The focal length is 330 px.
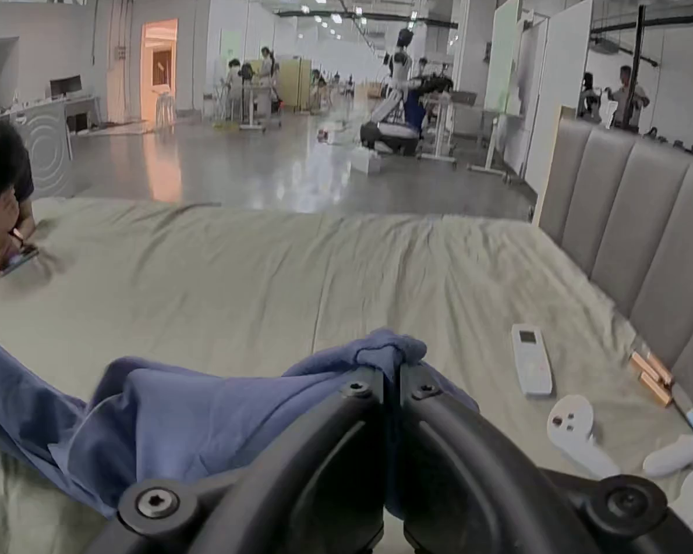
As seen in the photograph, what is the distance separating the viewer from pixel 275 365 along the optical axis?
46.3 centimetres

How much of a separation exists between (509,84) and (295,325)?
3560mm

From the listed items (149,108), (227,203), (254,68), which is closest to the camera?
(227,203)

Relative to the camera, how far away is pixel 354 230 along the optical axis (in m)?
0.837

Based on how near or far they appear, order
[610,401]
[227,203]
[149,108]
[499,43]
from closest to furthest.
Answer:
[610,401], [227,203], [499,43], [149,108]

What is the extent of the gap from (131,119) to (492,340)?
26.567ft

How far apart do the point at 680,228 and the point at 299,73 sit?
689.3cm

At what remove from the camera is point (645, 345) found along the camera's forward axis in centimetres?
42.9

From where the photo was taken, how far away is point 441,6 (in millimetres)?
4959

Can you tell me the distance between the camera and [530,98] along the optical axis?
8.802 feet

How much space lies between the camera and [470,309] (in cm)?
56.8

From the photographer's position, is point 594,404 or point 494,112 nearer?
point 594,404

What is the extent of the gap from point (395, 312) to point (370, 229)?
0.329m

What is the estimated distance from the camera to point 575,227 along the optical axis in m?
0.674

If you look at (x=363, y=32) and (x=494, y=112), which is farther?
(x=363, y=32)

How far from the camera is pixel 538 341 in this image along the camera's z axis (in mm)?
476

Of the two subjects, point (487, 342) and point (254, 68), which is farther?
point (254, 68)

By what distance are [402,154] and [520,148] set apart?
137.3cm

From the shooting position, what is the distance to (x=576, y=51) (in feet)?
5.325

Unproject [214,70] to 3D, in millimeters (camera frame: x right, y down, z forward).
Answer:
(-2907, -4093, 5624)

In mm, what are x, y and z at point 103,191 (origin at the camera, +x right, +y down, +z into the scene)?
(-2398, -718, 2627)

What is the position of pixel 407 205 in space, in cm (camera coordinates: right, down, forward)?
(45.5, -53.3, 238.8)

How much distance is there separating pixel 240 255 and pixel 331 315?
28.2 centimetres
